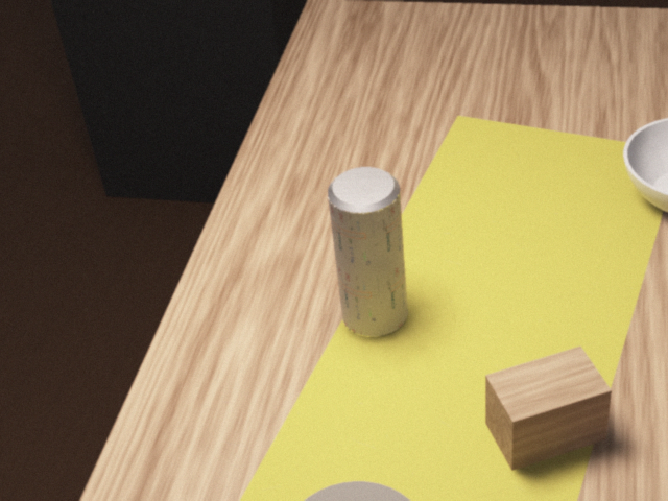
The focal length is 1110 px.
Of the surface at (166, 111) and the block @ (547, 407), the one farther from the camera is the surface at (166, 111).
The depth of the can @ (368, 251) is 0.810 m.
The camera is separated from the surface at (407, 498) by 0.750 m.
The distance between the lens and the surface at (210, 484) is 0.780 m.
